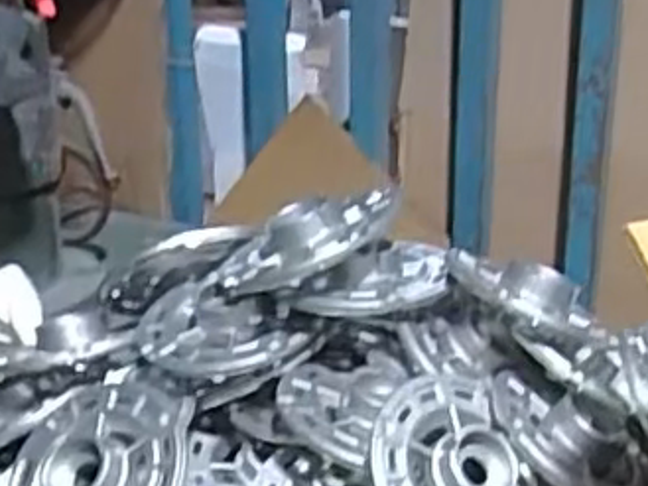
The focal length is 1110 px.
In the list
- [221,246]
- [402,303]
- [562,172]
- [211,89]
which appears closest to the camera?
[402,303]

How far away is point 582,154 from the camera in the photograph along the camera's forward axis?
3.264 feet

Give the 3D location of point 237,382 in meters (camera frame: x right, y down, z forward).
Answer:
(-0.047, 0.078, 0.625)

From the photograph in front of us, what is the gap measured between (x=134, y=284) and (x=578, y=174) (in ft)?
1.530

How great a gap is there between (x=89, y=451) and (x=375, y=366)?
157 millimetres

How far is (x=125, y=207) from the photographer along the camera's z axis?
130.0cm

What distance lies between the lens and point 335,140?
116.1cm

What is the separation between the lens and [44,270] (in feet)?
2.888

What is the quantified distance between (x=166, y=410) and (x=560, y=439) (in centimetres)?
21.0

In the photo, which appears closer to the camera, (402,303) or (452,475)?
(452,475)

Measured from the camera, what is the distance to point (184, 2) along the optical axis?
46.47 inches

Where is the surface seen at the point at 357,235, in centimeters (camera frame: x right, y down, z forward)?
(1.9, -0.4, 61.5)

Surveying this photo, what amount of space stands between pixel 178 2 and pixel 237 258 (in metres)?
0.576

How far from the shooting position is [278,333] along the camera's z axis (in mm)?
622

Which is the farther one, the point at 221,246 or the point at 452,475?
the point at 221,246

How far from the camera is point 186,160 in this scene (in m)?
1.311

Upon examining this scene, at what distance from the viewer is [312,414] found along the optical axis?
1.940 ft

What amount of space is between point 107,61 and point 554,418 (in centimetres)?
78.1

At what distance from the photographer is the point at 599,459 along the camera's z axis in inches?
22.67

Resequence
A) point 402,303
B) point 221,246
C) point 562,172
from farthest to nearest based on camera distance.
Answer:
1. point 562,172
2. point 221,246
3. point 402,303

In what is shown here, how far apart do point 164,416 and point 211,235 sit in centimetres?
12.6

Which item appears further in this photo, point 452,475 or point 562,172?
point 562,172

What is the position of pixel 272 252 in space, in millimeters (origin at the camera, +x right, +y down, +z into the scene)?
(-28, 6, 637)
